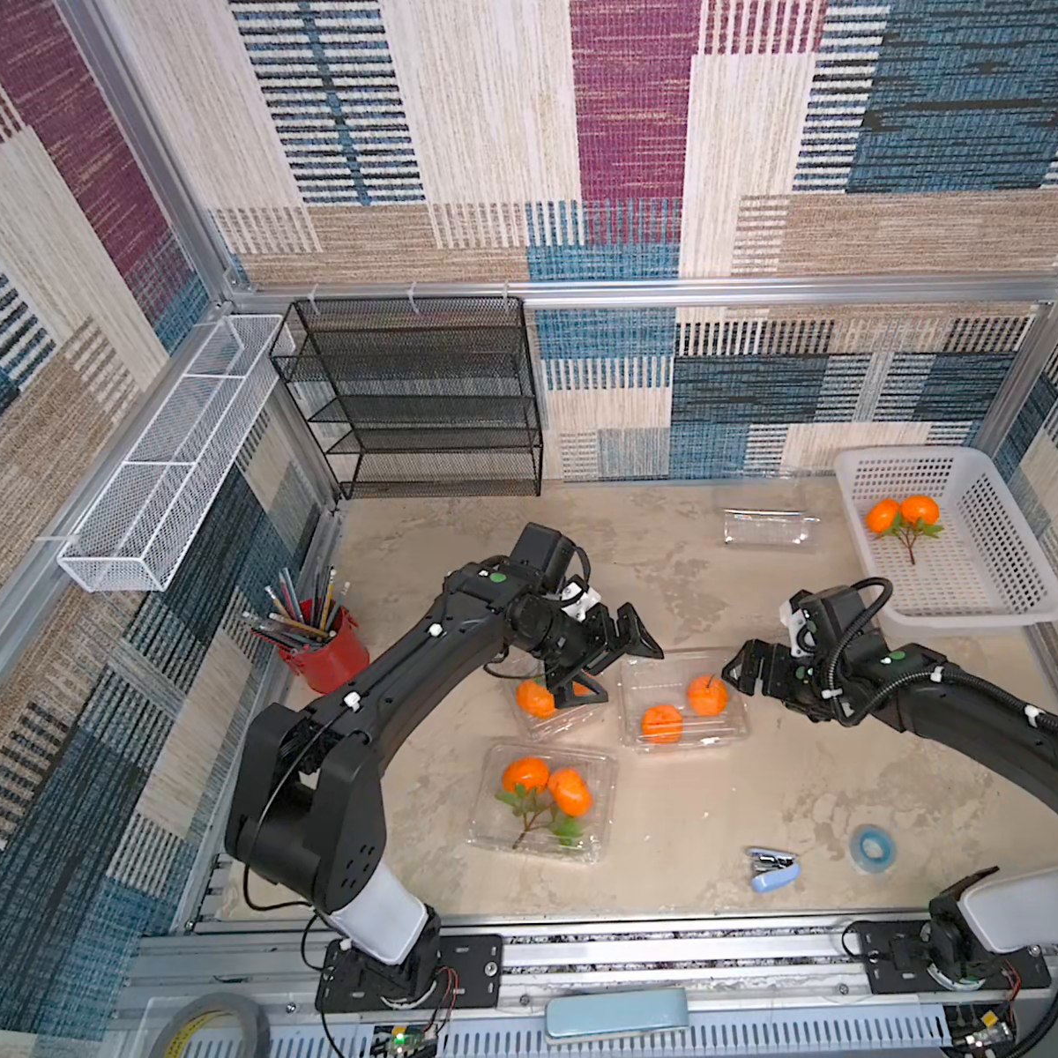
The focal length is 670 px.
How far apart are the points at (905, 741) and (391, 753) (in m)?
0.710
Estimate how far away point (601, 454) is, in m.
1.222
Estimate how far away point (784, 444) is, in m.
1.224
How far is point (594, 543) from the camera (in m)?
1.140
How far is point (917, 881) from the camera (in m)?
0.810
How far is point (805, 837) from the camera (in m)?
0.846
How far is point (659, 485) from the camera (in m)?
1.252
